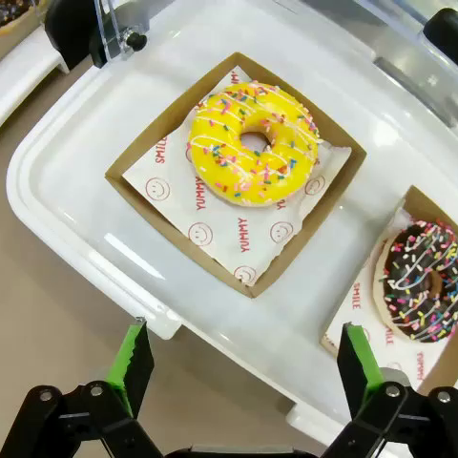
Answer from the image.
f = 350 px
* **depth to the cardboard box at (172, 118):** 0.240 m
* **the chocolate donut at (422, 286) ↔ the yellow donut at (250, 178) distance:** 0.145 m
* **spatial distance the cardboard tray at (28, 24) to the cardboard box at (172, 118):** 0.191 m
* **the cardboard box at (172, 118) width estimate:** 0.135 m
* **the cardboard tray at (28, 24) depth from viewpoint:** 0.246 m
